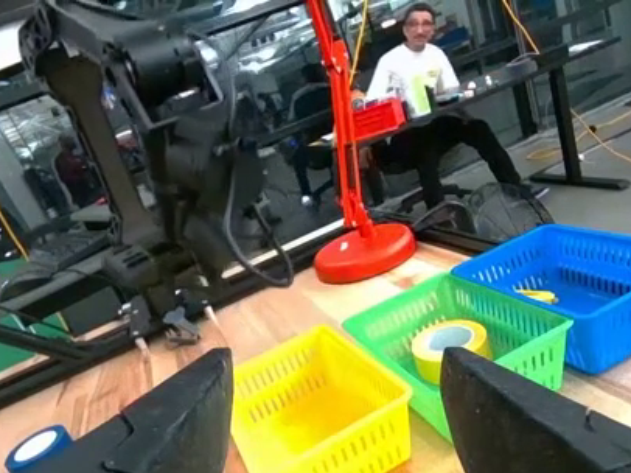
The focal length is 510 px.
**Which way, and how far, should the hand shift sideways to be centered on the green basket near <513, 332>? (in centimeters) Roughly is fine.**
16 centimeters to the right

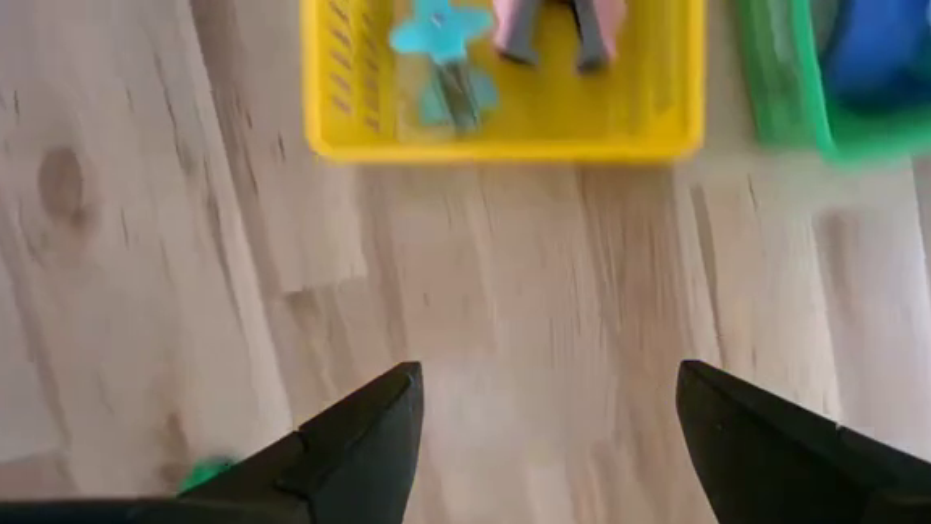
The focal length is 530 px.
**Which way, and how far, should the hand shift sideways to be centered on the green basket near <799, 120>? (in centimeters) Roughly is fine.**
8 centimeters to the right

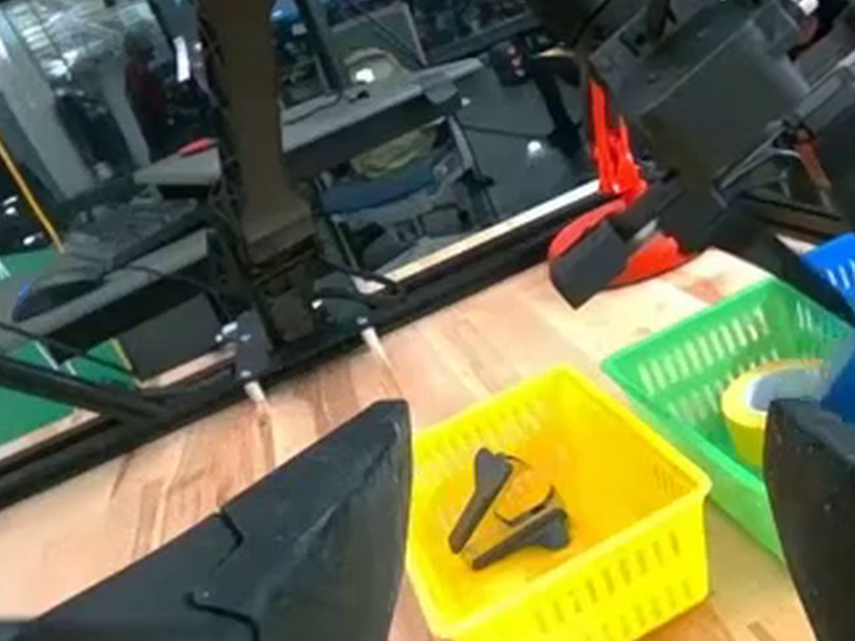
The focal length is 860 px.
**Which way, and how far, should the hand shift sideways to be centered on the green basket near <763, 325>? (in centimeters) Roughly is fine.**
12 centimeters to the right

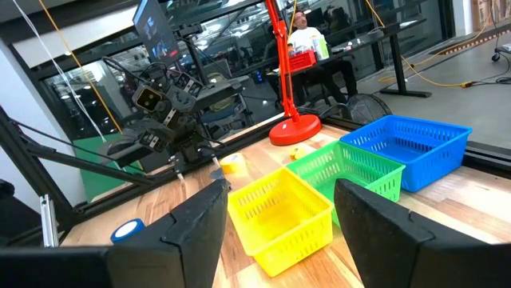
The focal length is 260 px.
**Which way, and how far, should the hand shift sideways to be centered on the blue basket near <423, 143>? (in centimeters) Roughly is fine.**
25 centimeters to the right

